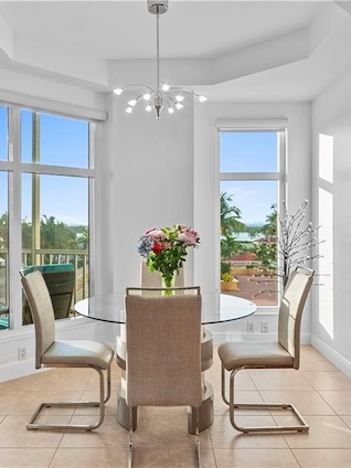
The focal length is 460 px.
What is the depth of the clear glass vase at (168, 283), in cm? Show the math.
Opposite edges: (174, 271), (172, 295)
True size: about 16.0 cm
Apparent size = sqrt((174 - 172)^2 + (295 - 271)^2) = 24 px
Depth = focal length * true size / apparent size = 460 * 16.0 / 24 = 306.7 cm
